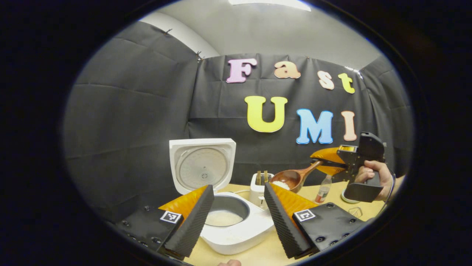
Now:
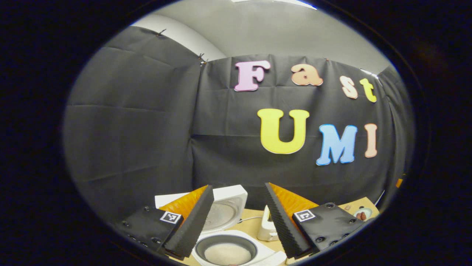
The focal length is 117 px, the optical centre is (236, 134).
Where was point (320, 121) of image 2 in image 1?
[298, 106]
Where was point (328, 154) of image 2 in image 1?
[306, 134]
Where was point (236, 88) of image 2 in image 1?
[227, 80]
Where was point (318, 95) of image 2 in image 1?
[296, 86]
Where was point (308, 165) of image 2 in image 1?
[288, 143]
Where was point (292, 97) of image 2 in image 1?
[274, 87]
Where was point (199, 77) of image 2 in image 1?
[196, 71]
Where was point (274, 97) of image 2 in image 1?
[258, 87]
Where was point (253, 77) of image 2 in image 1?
[242, 72]
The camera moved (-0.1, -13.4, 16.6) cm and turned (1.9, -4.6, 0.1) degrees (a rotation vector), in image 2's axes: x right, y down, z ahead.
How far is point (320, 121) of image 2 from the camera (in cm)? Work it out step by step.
Match in image 1: (298, 106)
Lens distortion: too large to triangulate
Depth by eye ~ 65.8 cm
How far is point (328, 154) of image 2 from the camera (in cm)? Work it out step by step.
Match in image 1: (306, 134)
Lens distortion: too large to triangulate
Depth by eye ~ 62.7 cm
